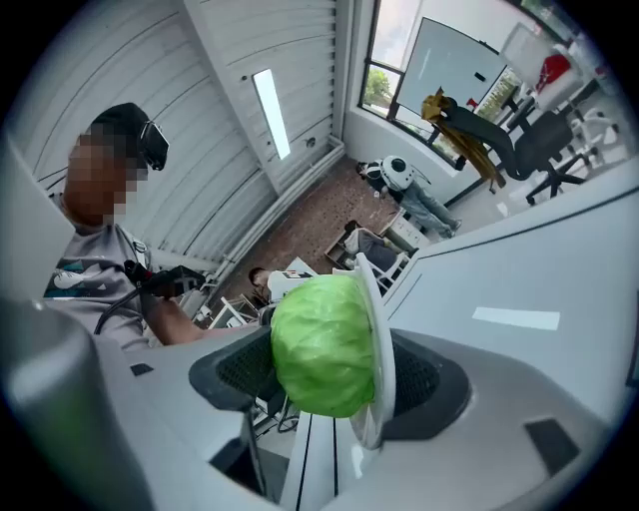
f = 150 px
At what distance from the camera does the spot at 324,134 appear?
8.8 feet
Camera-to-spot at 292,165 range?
8.8 feet
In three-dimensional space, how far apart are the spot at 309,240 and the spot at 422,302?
8.9 feet
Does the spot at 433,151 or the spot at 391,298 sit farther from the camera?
The spot at 433,151
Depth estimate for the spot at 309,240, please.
9.6 feet
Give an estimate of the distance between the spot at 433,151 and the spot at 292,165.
8.6 feet
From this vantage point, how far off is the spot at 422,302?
0.9 feet
